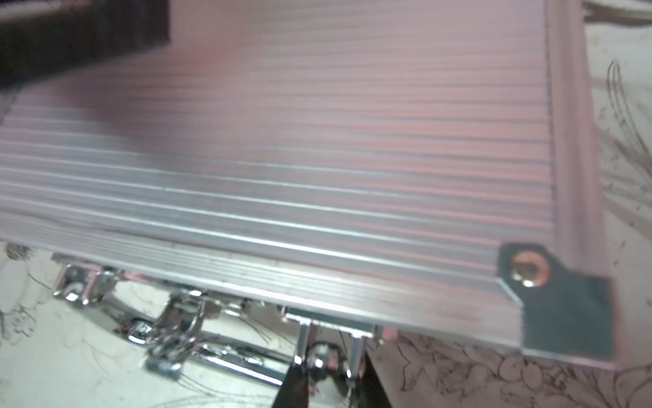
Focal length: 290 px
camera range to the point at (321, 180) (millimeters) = 77
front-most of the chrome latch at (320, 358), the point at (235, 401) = chrome latch at (320, 358)
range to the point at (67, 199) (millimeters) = 91
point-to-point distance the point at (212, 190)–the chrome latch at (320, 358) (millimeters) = 53
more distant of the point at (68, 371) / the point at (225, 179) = point at (68, 371)
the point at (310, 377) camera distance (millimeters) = 82
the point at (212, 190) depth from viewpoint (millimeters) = 81
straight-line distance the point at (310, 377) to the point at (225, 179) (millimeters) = 57
